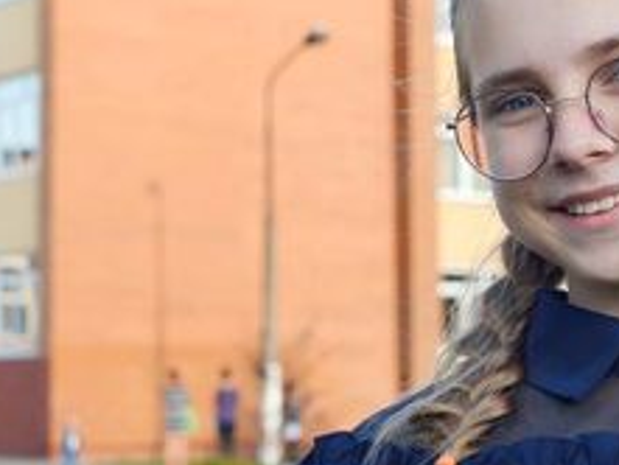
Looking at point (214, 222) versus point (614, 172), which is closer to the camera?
point (614, 172)

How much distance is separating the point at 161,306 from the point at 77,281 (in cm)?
173

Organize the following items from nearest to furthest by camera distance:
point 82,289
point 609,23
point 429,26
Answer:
1. point 609,23
2. point 429,26
3. point 82,289

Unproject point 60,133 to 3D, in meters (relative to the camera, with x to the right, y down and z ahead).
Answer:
(-4.52, -1.81, 41.43)

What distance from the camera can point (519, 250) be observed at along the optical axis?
7.83 feet

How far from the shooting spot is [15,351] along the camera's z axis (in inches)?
1675

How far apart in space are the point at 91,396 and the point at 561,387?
129 ft

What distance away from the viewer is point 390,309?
4475cm

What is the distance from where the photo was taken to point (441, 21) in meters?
2.68

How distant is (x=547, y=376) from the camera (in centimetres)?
218

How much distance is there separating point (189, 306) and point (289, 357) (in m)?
2.13

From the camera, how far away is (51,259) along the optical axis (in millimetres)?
41305

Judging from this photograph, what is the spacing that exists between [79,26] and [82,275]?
4.53 meters

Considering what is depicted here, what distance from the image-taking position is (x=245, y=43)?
42795 mm

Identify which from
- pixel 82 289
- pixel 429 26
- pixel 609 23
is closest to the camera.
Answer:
pixel 609 23

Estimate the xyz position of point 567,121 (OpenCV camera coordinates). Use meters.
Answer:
(0.24, -0.10, 2.14)

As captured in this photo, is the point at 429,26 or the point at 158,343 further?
the point at 158,343

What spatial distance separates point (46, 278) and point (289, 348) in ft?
15.7

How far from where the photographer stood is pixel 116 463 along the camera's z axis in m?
40.2

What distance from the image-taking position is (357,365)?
4387 cm

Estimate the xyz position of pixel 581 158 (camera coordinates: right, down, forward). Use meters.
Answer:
(0.26, -0.07, 2.14)

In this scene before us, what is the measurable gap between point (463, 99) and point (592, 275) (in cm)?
25

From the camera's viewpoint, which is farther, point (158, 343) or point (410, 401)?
point (158, 343)
